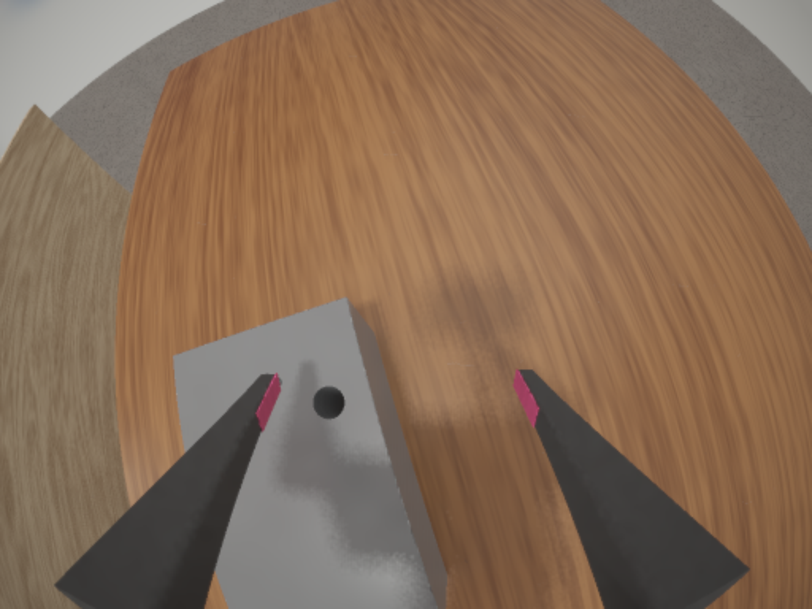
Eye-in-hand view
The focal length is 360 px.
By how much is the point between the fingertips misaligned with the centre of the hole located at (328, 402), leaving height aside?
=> ~1.5 inches
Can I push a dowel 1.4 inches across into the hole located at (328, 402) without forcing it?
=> No
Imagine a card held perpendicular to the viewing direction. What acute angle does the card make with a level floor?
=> ~20°
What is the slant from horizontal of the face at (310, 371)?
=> ~0°
